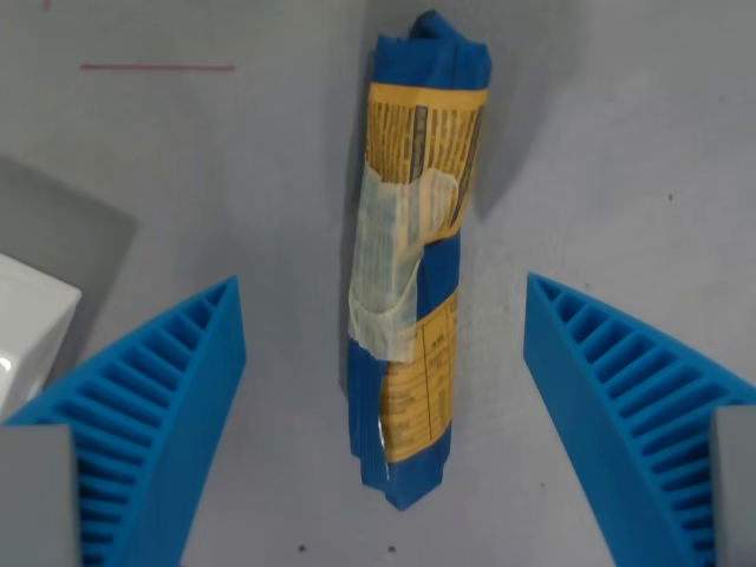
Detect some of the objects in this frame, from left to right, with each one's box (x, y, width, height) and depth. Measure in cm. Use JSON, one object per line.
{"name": "white plastic box", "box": [0, 254, 82, 167], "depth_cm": 22.3}
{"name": "blue and yellow wrapped package", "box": [347, 12, 144, 497], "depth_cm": 18.3}

